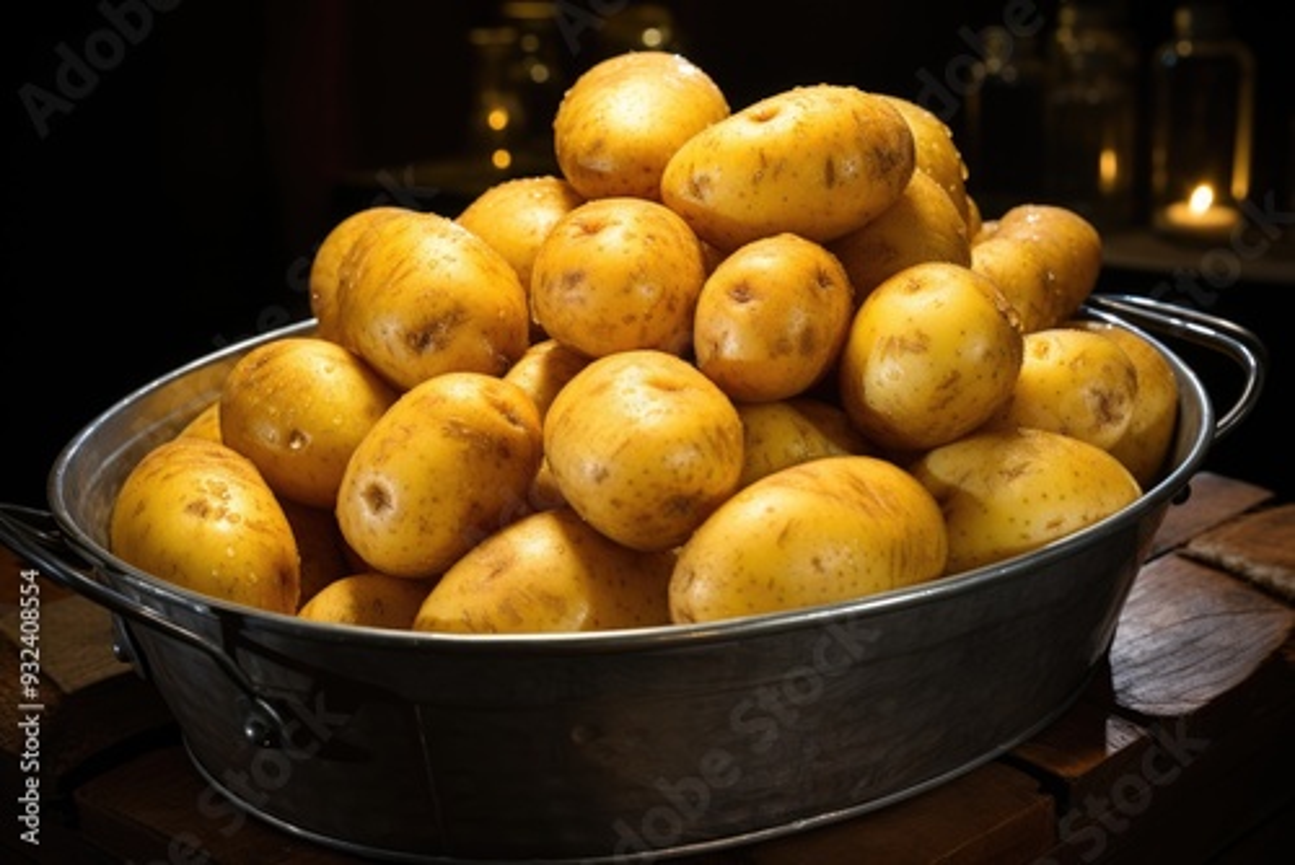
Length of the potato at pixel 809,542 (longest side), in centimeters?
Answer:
8.3 cm
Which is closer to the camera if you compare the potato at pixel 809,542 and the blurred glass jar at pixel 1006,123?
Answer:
the potato
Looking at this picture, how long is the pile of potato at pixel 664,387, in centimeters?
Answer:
33.9 cm
